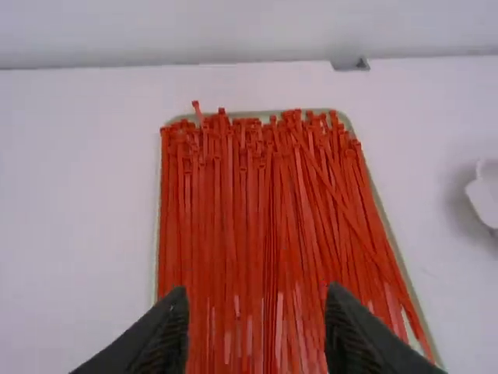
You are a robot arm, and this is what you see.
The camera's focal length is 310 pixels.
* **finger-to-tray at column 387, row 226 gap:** 0.298 m
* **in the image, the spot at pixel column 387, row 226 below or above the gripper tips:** above
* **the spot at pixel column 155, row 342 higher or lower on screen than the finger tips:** lower
